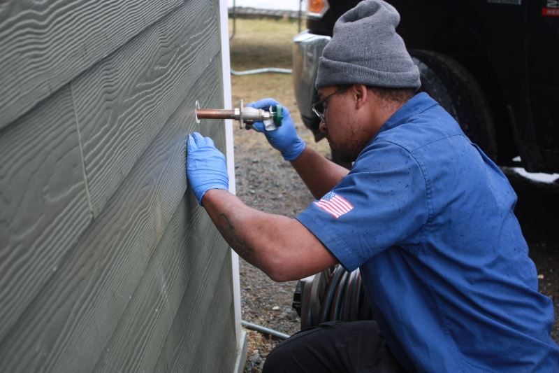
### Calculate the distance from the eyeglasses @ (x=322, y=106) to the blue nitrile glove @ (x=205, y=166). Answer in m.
Looks like 0.33 m.

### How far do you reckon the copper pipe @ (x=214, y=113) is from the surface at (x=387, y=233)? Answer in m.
It comes to 0.46 m.

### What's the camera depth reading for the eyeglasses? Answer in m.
I'd say 2.14 m.

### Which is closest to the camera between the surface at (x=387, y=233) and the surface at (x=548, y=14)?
The surface at (x=387, y=233) sits closer.

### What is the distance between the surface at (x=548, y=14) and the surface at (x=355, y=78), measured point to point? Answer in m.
They're about 1.17 m apart.

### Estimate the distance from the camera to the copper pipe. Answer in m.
2.03 m from the camera.

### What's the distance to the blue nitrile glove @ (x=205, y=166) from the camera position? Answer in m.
1.98 m from the camera.

